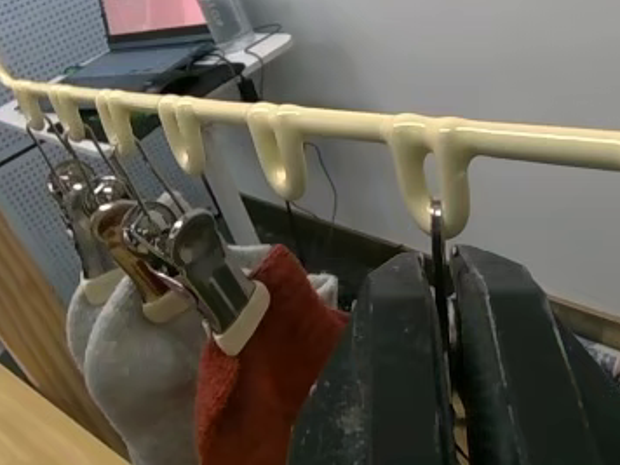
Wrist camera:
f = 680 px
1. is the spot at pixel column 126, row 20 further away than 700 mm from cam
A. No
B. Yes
B
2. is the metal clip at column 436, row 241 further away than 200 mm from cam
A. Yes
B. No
B
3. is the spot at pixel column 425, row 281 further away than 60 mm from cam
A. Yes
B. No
A
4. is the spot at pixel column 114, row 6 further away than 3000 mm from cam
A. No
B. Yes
A
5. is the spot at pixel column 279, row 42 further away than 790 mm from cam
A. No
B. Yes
B
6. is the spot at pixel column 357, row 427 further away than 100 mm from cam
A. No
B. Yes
A
